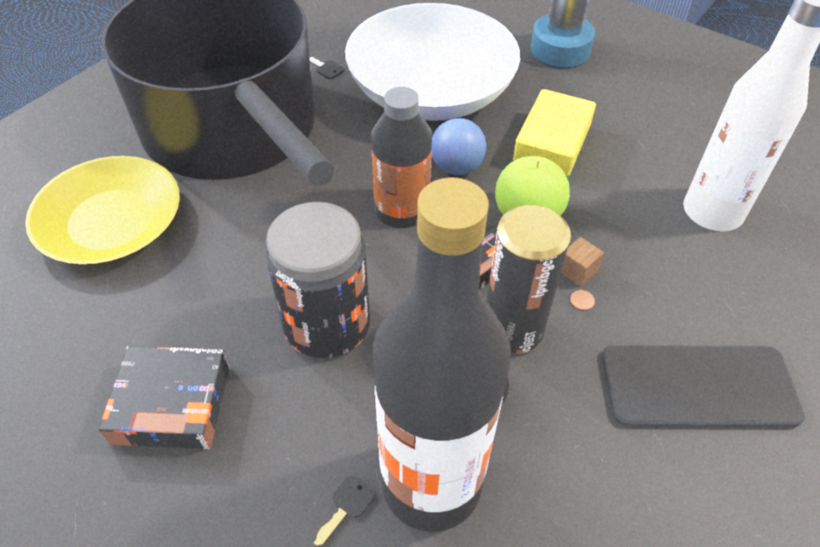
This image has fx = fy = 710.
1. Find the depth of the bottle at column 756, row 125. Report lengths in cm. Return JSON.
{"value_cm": 59.9}
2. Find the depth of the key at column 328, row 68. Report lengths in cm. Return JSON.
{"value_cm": 85.2}
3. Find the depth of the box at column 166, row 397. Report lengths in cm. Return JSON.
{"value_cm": 54.9}
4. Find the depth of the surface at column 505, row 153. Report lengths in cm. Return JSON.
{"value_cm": 76.5}
